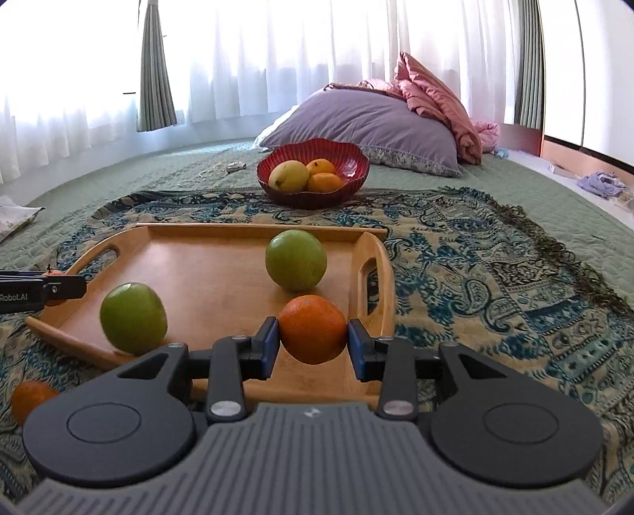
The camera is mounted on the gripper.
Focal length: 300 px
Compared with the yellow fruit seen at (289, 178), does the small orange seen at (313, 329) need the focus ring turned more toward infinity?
no
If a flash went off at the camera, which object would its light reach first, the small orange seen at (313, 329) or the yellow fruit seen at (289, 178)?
the small orange
